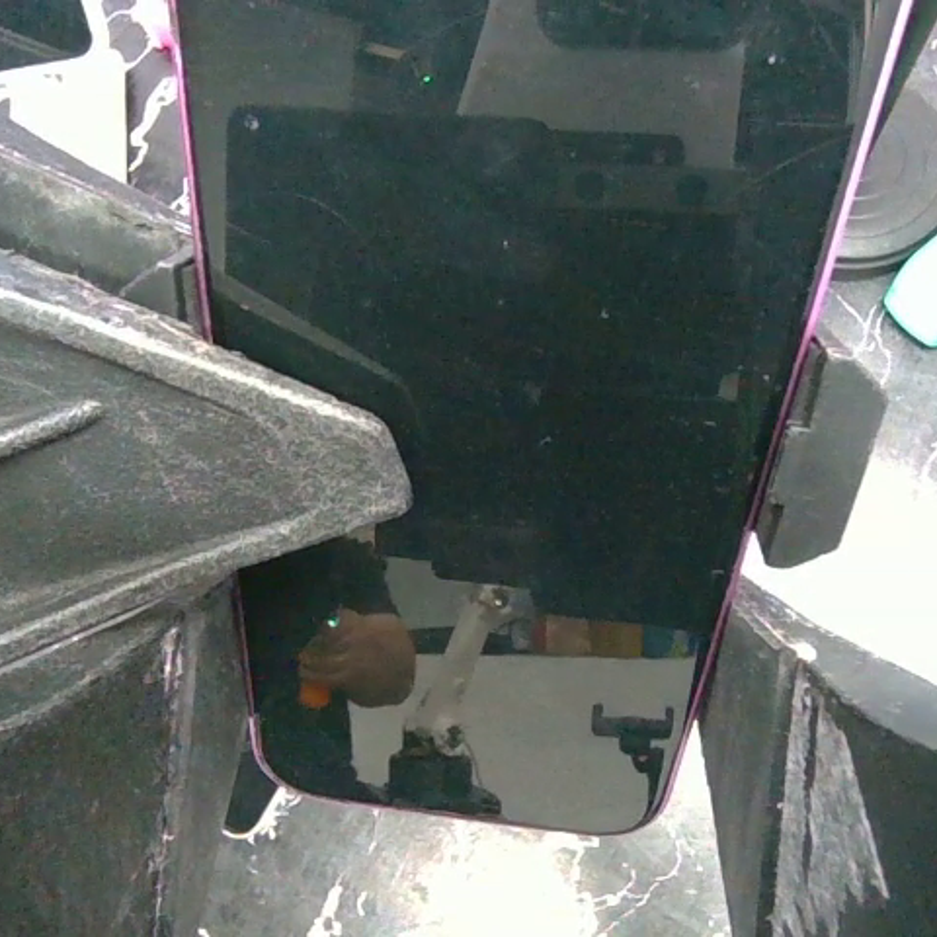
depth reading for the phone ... 3.5 in.
